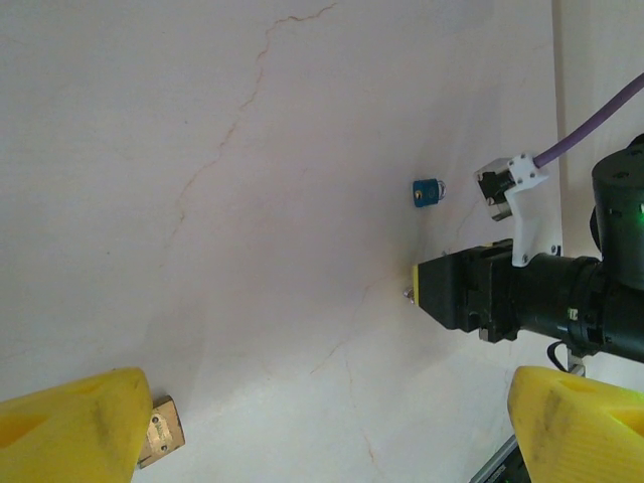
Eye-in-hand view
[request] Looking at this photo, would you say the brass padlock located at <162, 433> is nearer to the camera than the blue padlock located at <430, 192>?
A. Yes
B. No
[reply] A
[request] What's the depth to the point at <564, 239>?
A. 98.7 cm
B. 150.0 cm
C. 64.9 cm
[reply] C
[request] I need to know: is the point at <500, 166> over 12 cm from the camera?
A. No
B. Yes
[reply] B
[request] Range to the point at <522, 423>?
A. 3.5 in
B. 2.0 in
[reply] A
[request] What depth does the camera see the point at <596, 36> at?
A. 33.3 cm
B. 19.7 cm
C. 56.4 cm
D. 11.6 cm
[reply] C
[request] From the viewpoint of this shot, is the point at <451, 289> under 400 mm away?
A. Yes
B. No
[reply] A
